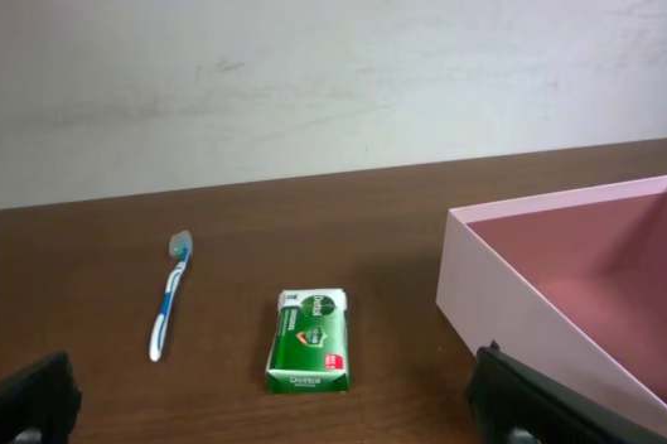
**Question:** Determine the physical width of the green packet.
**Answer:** 52 mm

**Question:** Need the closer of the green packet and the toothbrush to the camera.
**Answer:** the green packet

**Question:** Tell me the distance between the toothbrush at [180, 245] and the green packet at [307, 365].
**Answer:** 238 mm

